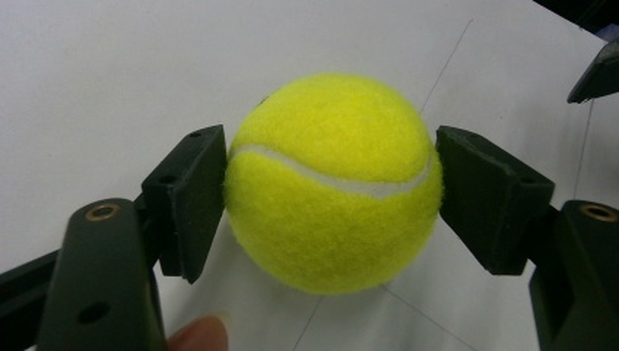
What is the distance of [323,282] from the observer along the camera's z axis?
7.6cm

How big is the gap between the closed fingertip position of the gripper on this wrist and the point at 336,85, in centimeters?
3.6

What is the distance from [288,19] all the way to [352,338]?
0.16 m

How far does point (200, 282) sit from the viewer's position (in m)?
0.11

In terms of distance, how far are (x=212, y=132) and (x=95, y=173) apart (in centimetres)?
6.0

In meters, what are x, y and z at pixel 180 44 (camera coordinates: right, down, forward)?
(-0.063, -0.064, 0.153)

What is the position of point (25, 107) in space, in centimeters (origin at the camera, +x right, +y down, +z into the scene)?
(-11.2, -2.7, 12.4)

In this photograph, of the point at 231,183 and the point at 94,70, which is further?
the point at 94,70

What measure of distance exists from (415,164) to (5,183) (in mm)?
138

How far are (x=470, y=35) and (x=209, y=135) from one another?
194 mm

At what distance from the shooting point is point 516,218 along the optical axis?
71 millimetres

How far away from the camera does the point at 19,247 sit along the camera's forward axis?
105 millimetres

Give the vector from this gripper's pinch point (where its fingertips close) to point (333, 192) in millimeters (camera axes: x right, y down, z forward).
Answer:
(0, 8, -43)

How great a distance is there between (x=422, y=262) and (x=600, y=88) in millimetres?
95

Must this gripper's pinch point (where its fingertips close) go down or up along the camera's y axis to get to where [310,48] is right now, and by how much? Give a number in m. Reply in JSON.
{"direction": "up", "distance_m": 0.064}

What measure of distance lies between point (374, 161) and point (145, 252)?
49 mm

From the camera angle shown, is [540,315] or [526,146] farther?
[526,146]

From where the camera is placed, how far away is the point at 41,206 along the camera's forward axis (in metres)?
0.11

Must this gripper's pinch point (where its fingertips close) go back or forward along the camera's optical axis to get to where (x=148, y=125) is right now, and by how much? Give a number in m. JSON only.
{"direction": "forward", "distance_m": 0.025}

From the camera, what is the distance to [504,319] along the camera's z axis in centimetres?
13.3

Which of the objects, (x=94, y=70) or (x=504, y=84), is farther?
(x=504, y=84)

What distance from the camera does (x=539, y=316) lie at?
6.8 cm

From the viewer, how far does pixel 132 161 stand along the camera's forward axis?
0.12 meters

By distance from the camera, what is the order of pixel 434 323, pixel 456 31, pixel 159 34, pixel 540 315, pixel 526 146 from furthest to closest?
pixel 456 31, pixel 526 146, pixel 159 34, pixel 434 323, pixel 540 315

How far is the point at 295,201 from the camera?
0.07m

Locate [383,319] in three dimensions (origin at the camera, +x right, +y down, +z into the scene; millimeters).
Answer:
(29, 56, 122)

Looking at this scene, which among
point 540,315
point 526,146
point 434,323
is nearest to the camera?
point 540,315
